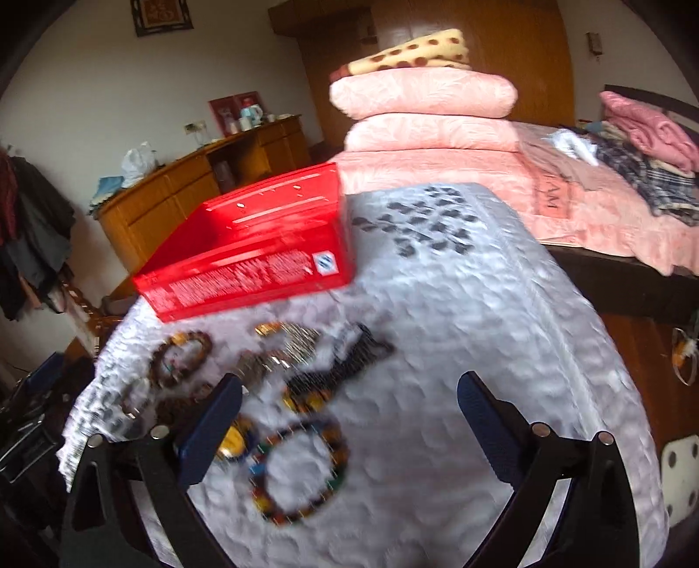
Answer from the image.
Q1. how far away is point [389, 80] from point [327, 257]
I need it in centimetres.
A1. 84.1 centimetres

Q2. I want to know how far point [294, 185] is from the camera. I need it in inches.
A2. 15.5 inches

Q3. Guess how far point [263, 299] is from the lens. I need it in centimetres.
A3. 25.1 centimetres

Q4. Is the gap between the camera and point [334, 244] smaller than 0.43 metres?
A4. yes

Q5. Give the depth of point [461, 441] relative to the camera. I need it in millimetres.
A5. 125 millimetres

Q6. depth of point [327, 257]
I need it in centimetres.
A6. 22.5 centimetres

